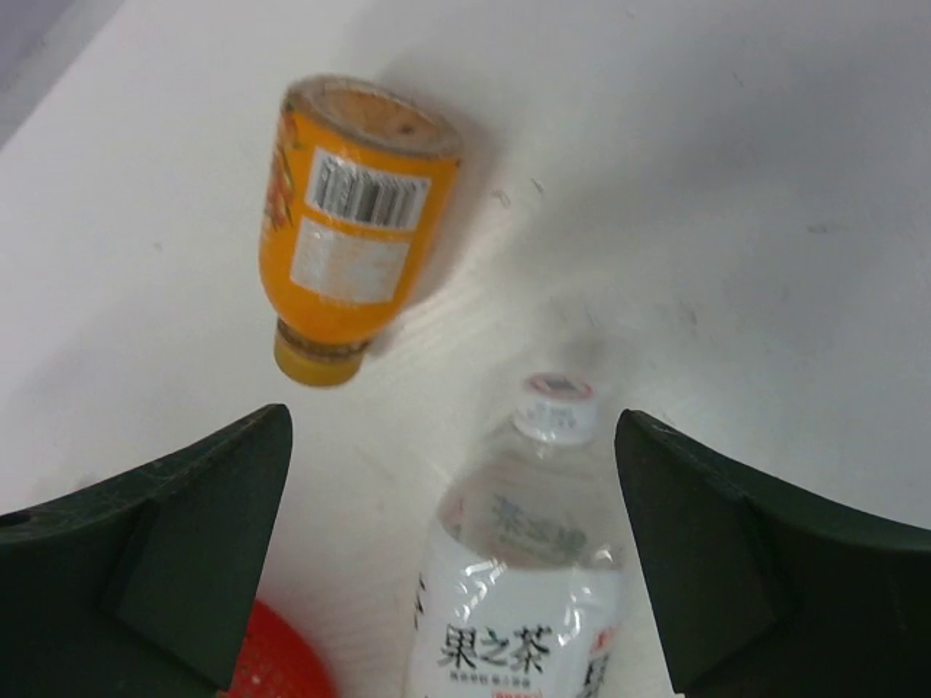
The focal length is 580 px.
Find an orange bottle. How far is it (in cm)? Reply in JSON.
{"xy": [364, 163], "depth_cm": 17.1}
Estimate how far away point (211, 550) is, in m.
0.10
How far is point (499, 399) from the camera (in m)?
0.26
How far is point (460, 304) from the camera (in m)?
0.25
